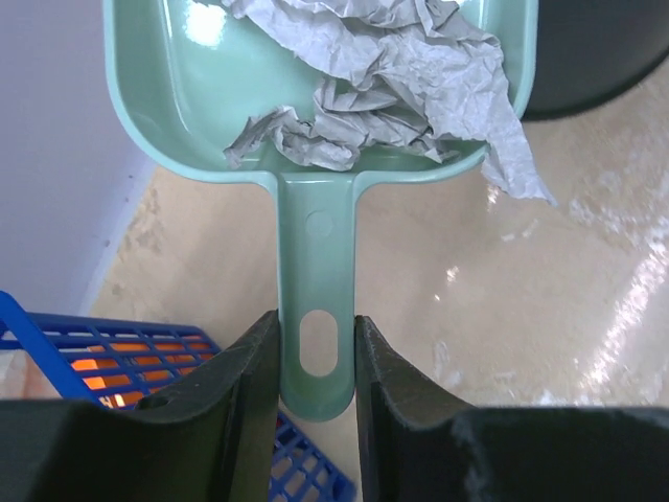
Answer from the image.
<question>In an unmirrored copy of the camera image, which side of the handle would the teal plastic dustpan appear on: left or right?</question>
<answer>Left</answer>
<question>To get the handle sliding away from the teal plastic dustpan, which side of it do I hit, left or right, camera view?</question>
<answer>Left</answer>
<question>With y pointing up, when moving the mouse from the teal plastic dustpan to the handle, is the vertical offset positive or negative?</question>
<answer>Negative</answer>
